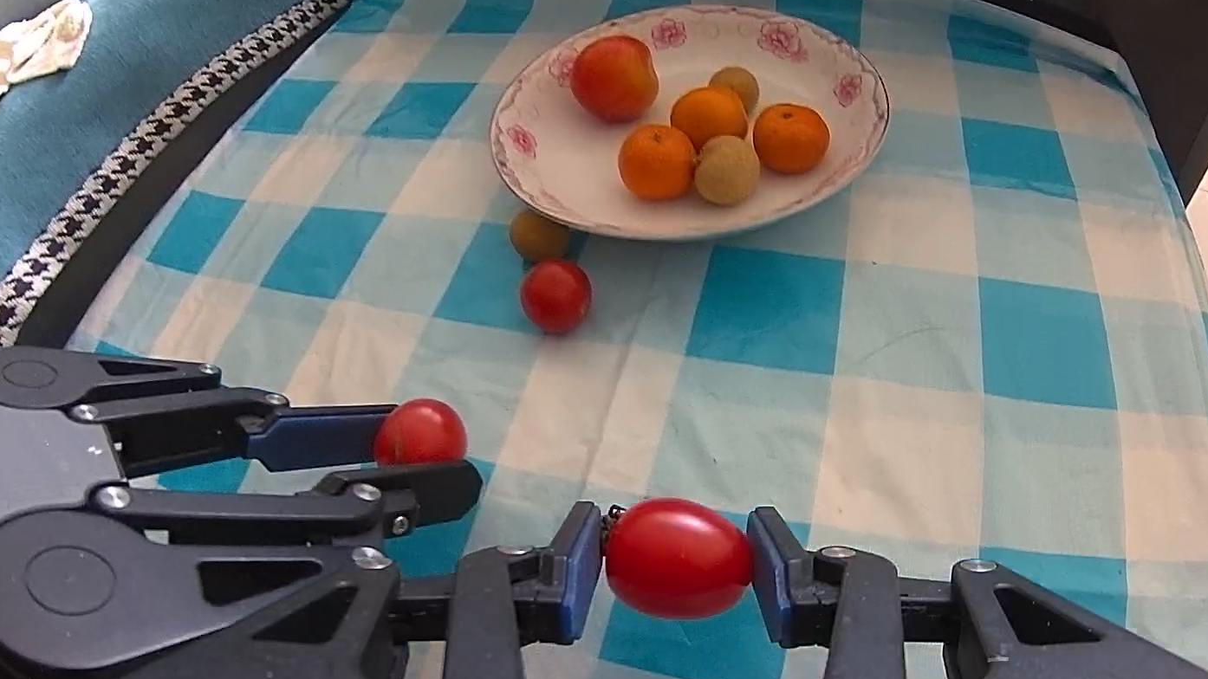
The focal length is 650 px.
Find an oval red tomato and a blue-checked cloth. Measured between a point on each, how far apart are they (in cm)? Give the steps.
Oval red tomato: pixel (557, 294), depth: about 23.8 cm
Blue-checked cloth: pixel (976, 352), depth: about 22.3 cm
Offset across the image: about 15.8 cm
Depth offset = 23.8 - 22.3 = 1.5 cm
Straight-line distance = sqrt(offset across the image^2 + depth offset^2) = sqrt(15.8^2 + 1.5^2) = 15.9 cm
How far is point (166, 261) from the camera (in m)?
0.294
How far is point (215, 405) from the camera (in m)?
0.144
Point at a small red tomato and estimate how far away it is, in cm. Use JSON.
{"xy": [677, 560], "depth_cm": 12.5}
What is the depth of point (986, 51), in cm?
32.4
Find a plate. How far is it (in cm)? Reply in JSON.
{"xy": [557, 158], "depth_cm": 29.3}
